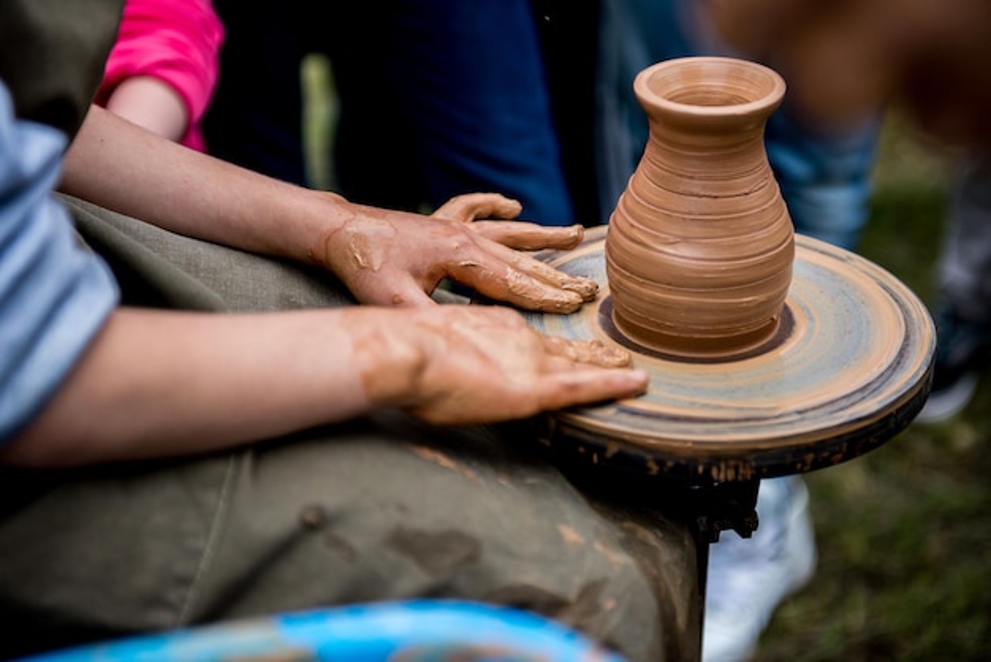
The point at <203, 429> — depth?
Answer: approximately 36.2 inches
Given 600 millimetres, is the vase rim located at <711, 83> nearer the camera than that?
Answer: no
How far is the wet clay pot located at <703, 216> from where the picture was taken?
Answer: approximately 41.3 inches
